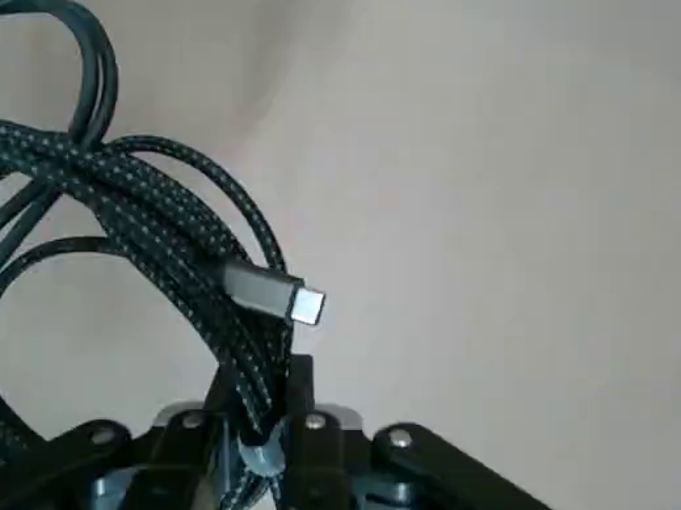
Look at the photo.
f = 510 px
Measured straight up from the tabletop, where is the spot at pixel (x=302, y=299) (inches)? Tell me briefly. It's 9.6 in up.
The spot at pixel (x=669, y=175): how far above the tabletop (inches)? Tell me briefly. It's 0.0 in up.
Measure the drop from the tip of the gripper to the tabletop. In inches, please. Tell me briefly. I'd estimate 8.7 in.
